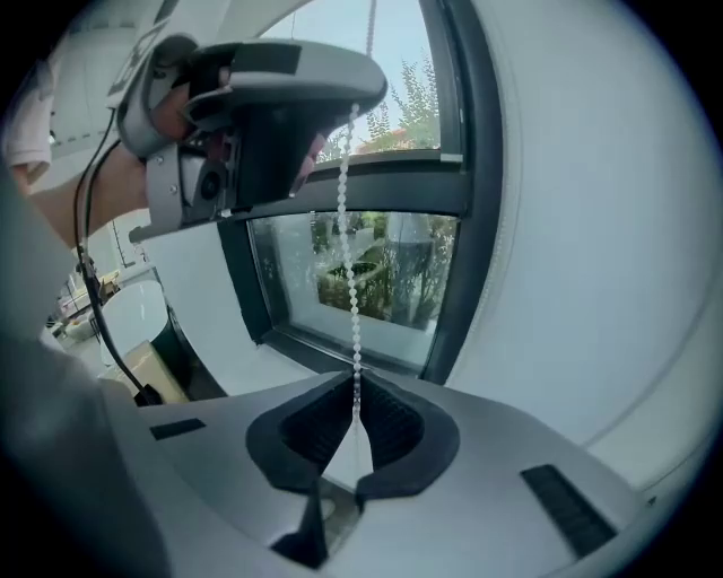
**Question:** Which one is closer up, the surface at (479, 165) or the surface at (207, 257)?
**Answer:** The closer one is the surface at (479, 165).

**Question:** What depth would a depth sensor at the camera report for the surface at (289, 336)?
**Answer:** Roughly 72.6 centimetres.

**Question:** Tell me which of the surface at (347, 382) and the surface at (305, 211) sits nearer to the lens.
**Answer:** The surface at (347, 382), it seems.

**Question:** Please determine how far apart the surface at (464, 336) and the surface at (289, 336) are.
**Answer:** Roughly 70.0 centimetres.

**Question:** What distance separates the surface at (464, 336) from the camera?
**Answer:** I'd estimate 27.1 centimetres.

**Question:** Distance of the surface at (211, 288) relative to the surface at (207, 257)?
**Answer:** Around 11.6 centimetres, point to point.

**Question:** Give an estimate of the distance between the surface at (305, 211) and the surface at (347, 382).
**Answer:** Estimated: 37.8 centimetres.

